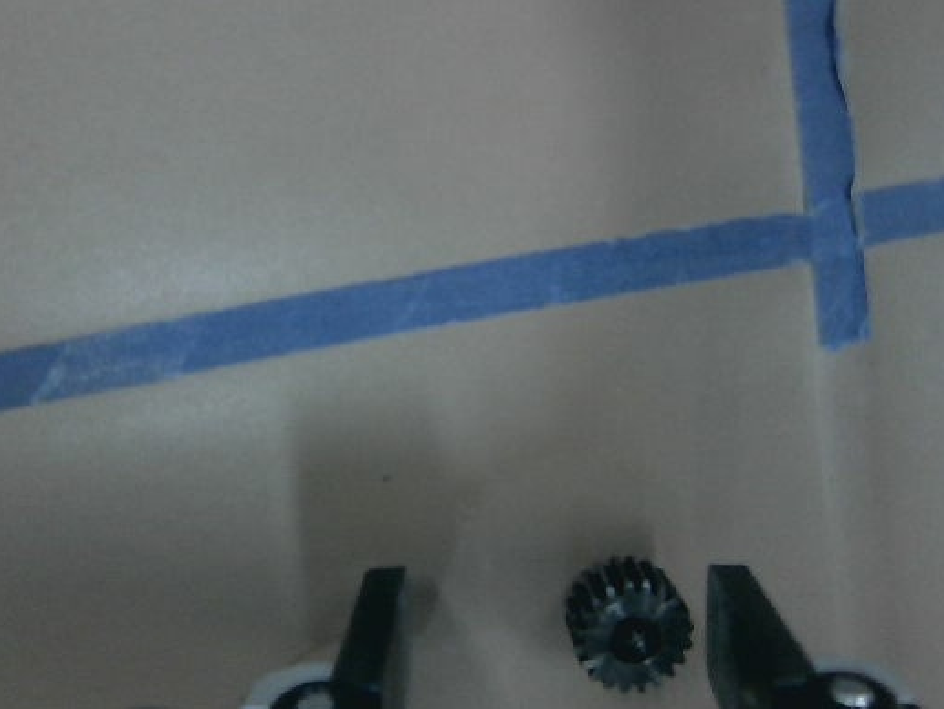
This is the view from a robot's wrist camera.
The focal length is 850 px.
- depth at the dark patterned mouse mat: no dark patterned mouse mat in view
